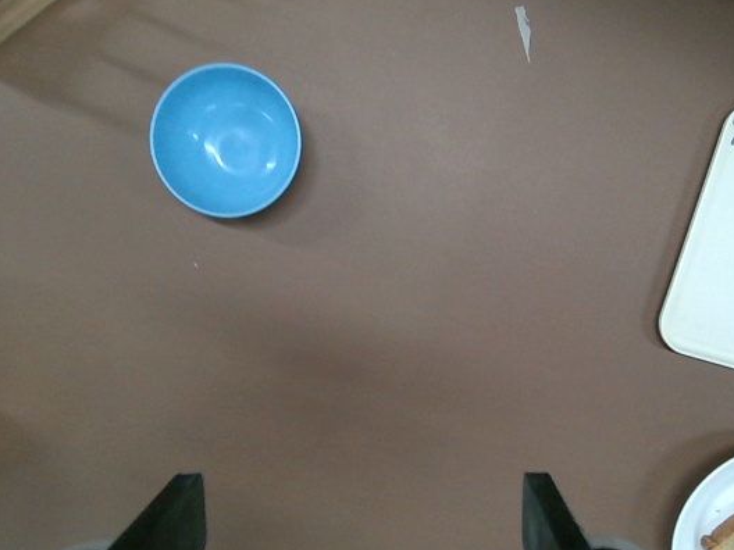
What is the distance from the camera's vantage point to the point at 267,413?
22.21 inches

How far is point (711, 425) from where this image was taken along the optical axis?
546 mm

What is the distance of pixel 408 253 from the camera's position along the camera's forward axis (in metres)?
0.542

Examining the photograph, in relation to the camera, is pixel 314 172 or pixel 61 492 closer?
pixel 314 172

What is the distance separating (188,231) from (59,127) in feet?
0.525

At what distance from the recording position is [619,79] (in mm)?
517

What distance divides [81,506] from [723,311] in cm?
70.4

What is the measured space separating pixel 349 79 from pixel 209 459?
16.29 inches

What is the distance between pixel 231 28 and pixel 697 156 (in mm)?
477

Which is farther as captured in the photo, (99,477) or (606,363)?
(99,477)

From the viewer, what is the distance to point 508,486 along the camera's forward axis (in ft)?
1.841

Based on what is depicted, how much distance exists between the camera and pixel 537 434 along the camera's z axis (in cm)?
55.4

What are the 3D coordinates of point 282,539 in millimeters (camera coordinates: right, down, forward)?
(-90, 284, 577)

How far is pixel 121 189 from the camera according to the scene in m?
0.548

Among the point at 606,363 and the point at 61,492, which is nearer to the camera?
the point at 606,363

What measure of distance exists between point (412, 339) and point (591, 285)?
0.629 ft

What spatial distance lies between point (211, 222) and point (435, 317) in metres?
0.244

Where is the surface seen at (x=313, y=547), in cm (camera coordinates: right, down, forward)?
(-5.7, 29.4, 57.7)

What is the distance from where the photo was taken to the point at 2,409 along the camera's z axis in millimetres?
576

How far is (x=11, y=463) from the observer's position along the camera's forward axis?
581mm

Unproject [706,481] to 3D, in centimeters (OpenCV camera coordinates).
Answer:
(34.7, 21.1, 52.3)
